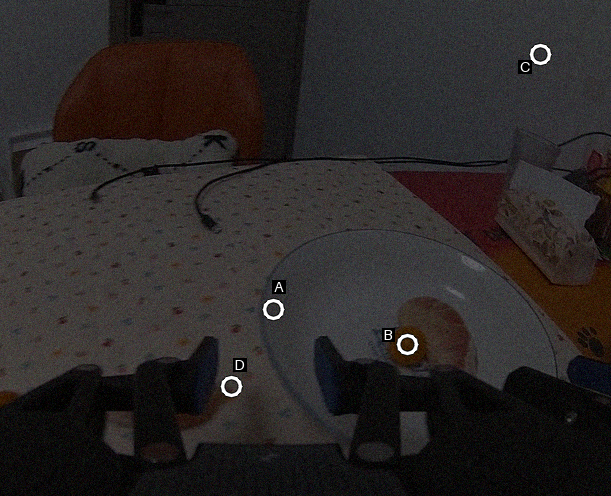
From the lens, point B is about 22 centimeters away.
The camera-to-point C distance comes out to 65 centimeters.
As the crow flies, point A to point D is 5 centimeters.
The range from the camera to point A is 22 centimeters.
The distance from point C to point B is 84 centimeters.
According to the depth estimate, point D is 21 centimeters from the camera.
